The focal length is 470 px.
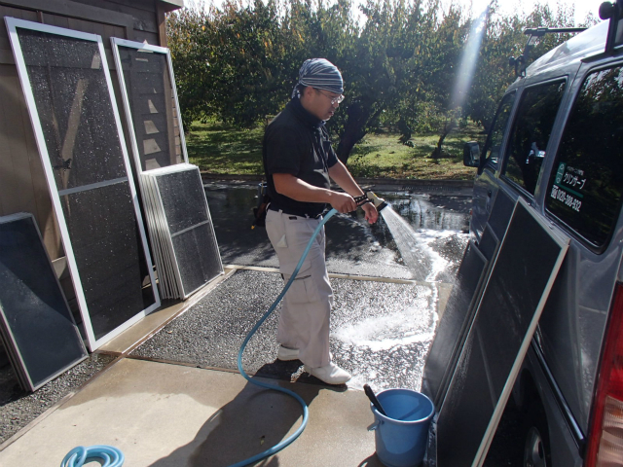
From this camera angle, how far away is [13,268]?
3086 mm

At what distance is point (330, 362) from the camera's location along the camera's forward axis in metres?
3.13

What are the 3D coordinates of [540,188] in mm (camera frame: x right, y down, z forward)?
(1104, -218, 2240)

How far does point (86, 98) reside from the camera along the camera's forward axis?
3621mm

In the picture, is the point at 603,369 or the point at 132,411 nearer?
the point at 603,369

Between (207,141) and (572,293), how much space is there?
66.3ft

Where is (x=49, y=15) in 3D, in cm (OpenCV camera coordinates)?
(-198, -165, 351)

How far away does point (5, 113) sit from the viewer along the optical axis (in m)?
3.38

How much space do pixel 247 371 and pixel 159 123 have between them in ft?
9.07

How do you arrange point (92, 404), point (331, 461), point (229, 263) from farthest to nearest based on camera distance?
point (229, 263)
point (92, 404)
point (331, 461)

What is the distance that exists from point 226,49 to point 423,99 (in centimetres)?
511

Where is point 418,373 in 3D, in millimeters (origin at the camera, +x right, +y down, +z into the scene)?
(747, 979, 3258)

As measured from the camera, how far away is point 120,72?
3994mm

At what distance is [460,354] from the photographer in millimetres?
2361

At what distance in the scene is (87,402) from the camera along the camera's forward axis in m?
2.98

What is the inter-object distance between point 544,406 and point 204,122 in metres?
15.5

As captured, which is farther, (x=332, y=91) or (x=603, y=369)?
(x=332, y=91)

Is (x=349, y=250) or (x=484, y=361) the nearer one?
(x=484, y=361)

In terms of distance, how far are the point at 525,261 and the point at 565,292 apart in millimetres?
271

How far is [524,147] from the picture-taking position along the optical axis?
9.37 ft

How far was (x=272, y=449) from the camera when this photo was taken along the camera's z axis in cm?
250

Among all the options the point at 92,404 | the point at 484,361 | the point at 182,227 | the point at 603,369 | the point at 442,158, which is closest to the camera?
the point at 603,369

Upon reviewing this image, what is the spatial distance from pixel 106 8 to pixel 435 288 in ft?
13.2
